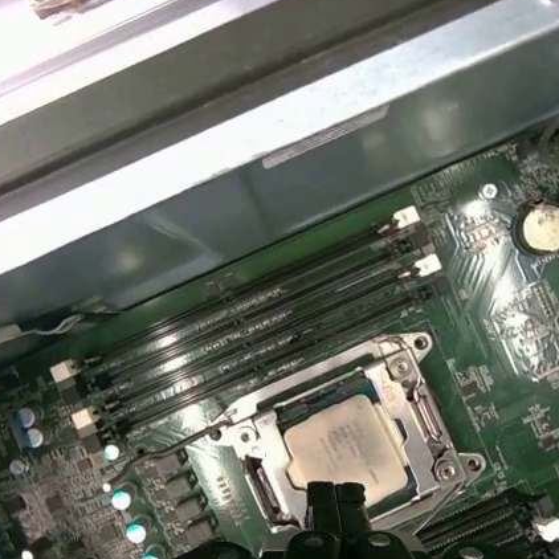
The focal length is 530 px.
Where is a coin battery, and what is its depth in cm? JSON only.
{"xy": [545, 227], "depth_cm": 21.5}
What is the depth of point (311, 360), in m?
0.219
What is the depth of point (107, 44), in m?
0.248
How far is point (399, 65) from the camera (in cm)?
7.2
